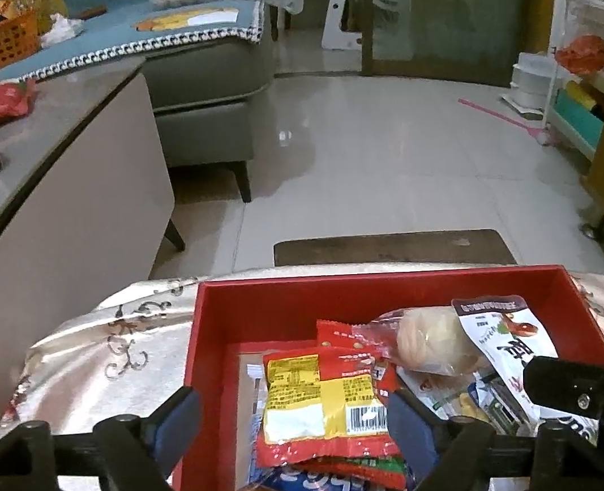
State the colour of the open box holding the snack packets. The open box is red.
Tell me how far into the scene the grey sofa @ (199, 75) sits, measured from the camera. roughly 28.0 inches
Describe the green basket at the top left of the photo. The basket at the top left is actually orange, not green, and has openings in its side.
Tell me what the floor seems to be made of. Glossy tiles
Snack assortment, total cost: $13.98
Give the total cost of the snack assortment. $13.98
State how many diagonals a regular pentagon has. A regular pentagon has five diagonals.
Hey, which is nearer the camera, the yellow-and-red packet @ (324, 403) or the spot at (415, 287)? the yellow-and-red packet @ (324, 403)
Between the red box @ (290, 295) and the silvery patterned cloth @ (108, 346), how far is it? roughly 6.4 inches
